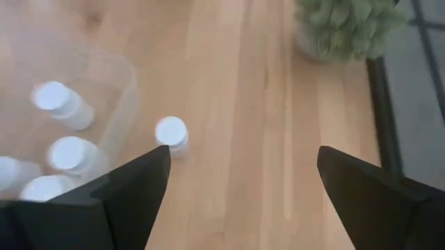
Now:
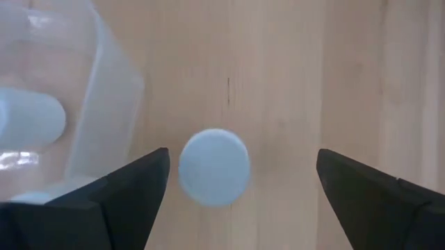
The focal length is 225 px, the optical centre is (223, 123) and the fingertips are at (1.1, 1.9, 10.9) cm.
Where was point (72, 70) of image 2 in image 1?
[105, 95]
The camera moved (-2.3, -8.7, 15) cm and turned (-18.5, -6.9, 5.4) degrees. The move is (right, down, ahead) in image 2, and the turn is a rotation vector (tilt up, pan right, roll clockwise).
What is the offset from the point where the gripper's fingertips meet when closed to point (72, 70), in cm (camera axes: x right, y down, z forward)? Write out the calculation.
Match in image 1: (105, 95)
Lens distortion: small
With the camera's turn undone = (105, 95) rotated by (18.5, 6.9, -5.4) degrees = (124, 30)
Shift in x = 124 - 72 = 52 px
Pixels from centre = 124 - 223 = -99 px
Depth = (focal length × move right - pixels from centre × move ahead) / shift = (225 × (-2.3) - (-99) × 15) / 52 = (-517.5 - (-1485)) / 52 = 967.5 / 52 = 18.6 cm
Right of the camera ≈ -12.7 cm
Down from the camera ≈ -4.4 cm
Offset = (right, down, depth) - fingertips = (-12.7, -4.4, 18.6) - (1.1, 1.9, 10.9) = (-13.8, -6.3, 7.7) cm
If I closed now, would that point be between the fingertips? no
